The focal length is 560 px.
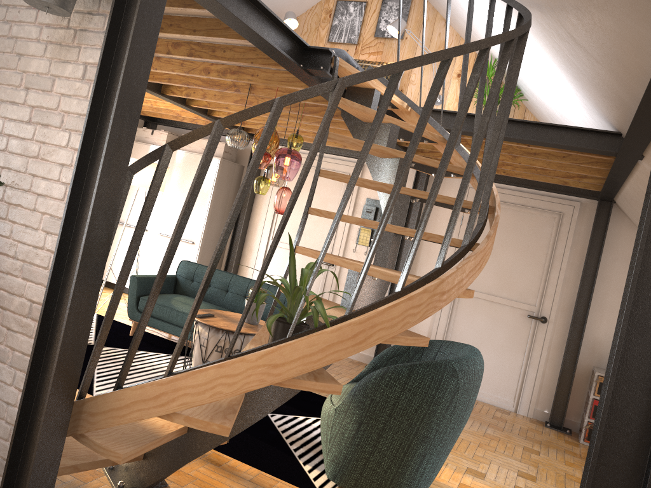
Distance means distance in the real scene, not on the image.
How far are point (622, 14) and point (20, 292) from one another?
9.03ft

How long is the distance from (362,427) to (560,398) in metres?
3.43

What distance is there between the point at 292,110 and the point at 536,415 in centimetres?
399

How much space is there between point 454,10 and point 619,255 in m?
2.97

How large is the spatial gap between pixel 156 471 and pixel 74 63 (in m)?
1.91

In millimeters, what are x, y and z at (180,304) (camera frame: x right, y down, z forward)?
(-1367, 794, 5325)

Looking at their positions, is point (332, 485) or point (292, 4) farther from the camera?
point (292, 4)

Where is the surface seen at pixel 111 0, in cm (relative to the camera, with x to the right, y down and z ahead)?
(-87, -89, 229)

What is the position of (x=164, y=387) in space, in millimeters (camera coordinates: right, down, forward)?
(-618, 644, 2161)

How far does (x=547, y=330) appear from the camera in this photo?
19.2 ft

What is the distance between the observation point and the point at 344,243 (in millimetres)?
6830

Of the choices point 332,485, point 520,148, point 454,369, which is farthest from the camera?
point 520,148

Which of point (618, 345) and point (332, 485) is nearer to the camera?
point (618, 345)

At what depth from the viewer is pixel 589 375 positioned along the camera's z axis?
5699 millimetres

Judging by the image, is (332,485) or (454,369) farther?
(332,485)

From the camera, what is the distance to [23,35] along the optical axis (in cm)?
247

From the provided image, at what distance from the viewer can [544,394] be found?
5.85 metres

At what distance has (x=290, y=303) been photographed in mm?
2347

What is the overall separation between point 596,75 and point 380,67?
1.69 m

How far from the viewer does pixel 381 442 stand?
3.10 metres

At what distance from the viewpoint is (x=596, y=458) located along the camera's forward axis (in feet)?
4.54

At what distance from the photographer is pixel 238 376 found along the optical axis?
2129 millimetres

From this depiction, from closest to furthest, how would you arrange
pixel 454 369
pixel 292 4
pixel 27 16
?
pixel 27 16 < pixel 454 369 < pixel 292 4
